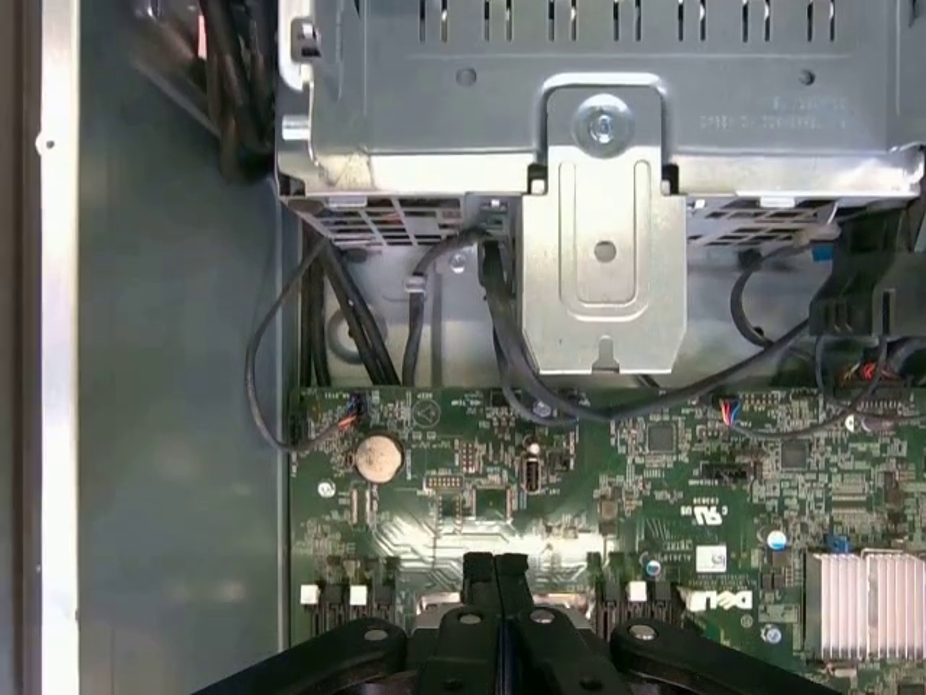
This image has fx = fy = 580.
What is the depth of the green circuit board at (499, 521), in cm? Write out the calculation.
Real size ≈ 23.5 cm
Endpoints: (292, 502), (825, 551)
Size in pixels = sqrt((825 - 292)^2 + (551 - 502)^2) = 535 px
Distance = focal length * real size / size in pixels = 580 * 23.5 / 535 = 25.5 cm
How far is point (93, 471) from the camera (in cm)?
12.2
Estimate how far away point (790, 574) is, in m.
0.249
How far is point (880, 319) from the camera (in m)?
0.174
